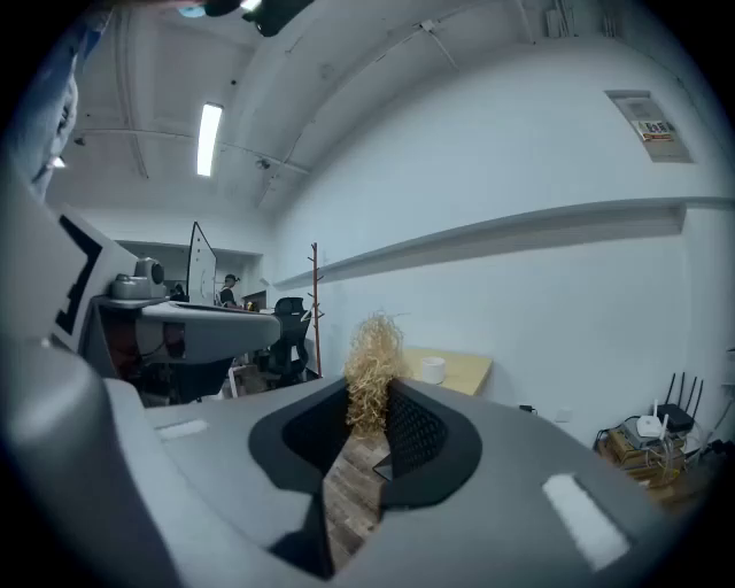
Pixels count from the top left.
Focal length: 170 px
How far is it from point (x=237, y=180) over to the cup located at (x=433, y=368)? 3.683 m.
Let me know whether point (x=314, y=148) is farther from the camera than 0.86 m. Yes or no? Yes.
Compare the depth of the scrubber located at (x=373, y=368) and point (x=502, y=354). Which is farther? Point (x=502, y=354).
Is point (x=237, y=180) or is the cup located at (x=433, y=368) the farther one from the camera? Point (x=237, y=180).
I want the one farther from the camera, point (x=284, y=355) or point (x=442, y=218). Point (x=284, y=355).
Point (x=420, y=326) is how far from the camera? 1.170 m.
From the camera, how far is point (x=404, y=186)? 1.081 m.
